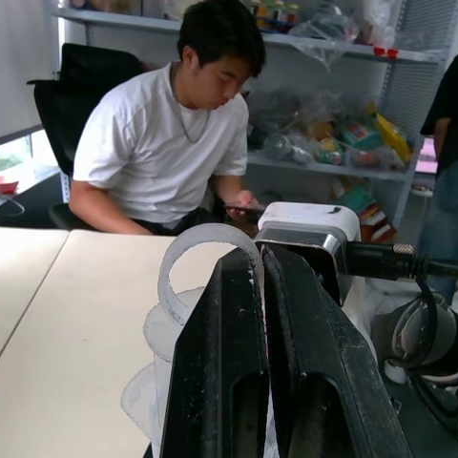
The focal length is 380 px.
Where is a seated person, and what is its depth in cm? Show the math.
Location: (165, 142)
Edges: (92, 113), (247, 120)
Apparent span = sqrt((247 - 92)**2 + (120 - 113)**2) = 155 px
Physical span ~ 39.8 cm
Distance = focal length * physical span / apparent span = 380 * 39.8 / 155 = 97.6 cm
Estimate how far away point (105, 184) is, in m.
0.896
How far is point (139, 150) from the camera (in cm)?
90.8
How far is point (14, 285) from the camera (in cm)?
48.0
